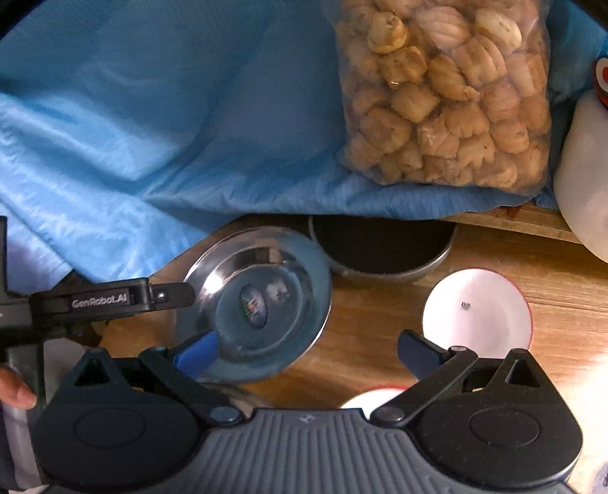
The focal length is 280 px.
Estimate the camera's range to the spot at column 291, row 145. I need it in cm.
approximately 28 centimeters
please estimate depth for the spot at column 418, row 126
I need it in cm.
approximately 16 centimeters
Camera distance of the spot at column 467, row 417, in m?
approximately 0.05 meters
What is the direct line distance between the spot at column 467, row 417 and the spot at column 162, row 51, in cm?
approximately 33 centimeters
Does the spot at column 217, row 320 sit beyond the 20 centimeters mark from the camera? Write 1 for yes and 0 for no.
1
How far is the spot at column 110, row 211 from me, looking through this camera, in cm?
approximately 31 centimeters
